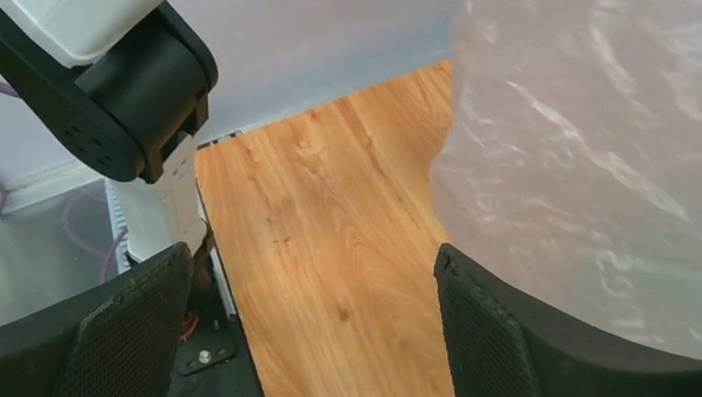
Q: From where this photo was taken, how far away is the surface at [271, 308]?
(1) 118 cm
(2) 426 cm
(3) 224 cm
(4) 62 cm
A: (4) 62 cm
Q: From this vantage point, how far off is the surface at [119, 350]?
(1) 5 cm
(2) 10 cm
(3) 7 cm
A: (2) 10 cm
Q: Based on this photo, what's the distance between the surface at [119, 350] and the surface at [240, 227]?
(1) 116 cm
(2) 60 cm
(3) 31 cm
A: (2) 60 cm
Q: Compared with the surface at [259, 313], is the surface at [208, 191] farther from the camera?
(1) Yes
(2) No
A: (1) Yes
